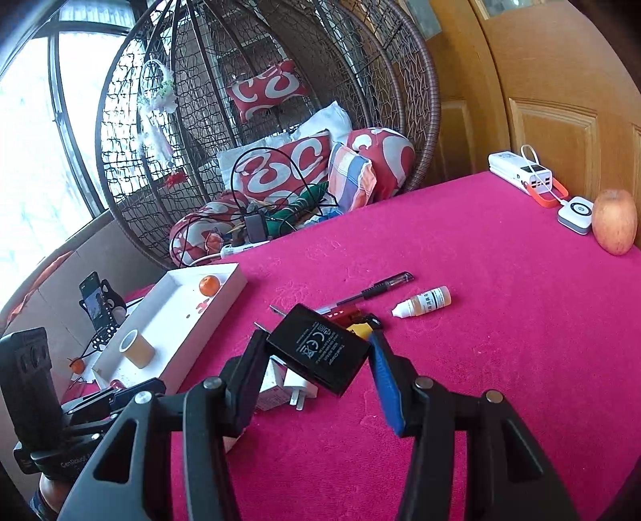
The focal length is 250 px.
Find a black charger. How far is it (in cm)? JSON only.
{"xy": [319, 355], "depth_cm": 10.6}
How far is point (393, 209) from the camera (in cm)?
42.7
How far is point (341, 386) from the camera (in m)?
0.10
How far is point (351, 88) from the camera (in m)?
0.74
